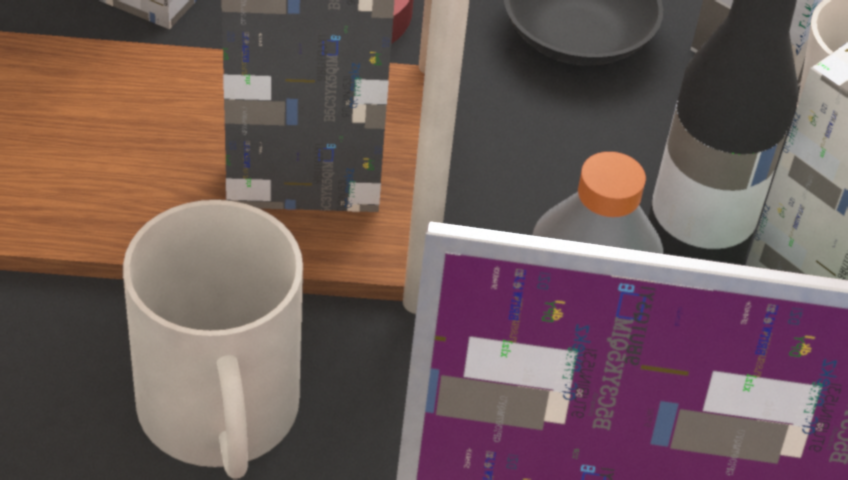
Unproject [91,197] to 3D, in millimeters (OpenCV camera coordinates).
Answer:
(-190, -24, 972)

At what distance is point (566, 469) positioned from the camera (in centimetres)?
77.0

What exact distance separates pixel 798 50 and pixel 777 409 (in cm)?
37.5

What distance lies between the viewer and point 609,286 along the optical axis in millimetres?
706

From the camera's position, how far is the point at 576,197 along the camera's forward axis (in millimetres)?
813

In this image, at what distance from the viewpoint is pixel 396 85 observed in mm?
1051

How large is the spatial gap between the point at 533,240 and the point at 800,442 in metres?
0.15

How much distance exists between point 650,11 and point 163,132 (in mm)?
326

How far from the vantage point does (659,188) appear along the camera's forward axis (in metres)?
0.94

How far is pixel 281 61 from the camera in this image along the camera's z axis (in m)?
0.89

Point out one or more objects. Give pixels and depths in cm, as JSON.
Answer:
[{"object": "mug", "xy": [204, 370], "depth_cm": 81.2}]

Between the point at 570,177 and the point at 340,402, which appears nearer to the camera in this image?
the point at 340,402

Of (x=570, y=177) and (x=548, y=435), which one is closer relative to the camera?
(x=548, y=435)

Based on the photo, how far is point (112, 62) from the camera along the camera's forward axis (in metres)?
1.05

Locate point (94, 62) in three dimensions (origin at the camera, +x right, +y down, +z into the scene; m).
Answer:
(-0.203, -0.109, 1.045)

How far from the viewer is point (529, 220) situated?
100.2 cm

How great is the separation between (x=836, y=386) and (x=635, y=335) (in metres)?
0.09
